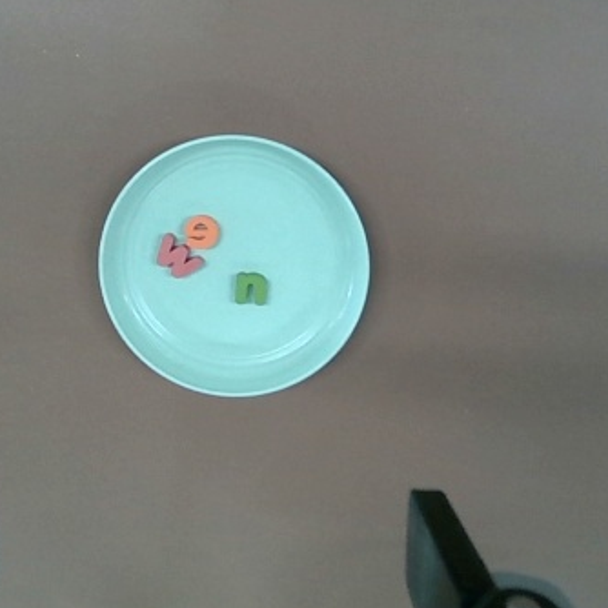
The blue plate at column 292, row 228 lies ahead of the gripper tips, along the gripper axis, by 368 mm.
The left/right gap between the gripper fingers and the blue plate measures 43 mm to the right.
From the hand camera's perspective, the blue plate is offset from the gripper centerline by 32 mm up.
